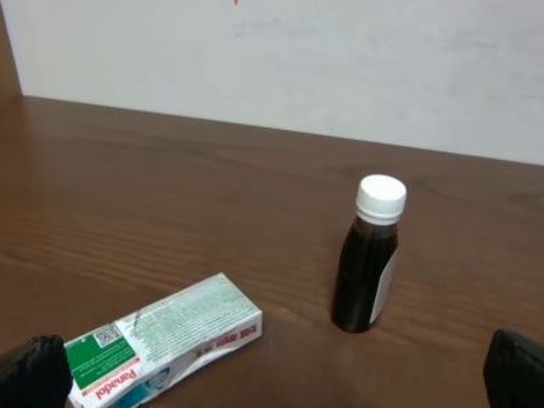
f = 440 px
Left or right: which direction should I push the green-and-white Panadol box seen at <136, 355> to widen its gap from the photo's centre line? -> left
Pushing it away from the image centre, which direction does the green-and-white Panadol box seen at <136, 355> go: right or left? -> left
After a quarter turn clockwise of the image, which of the white cap seen at <382, 189> or the bottle seen at <367, 258> lies closer to the left edge? -> the bottle
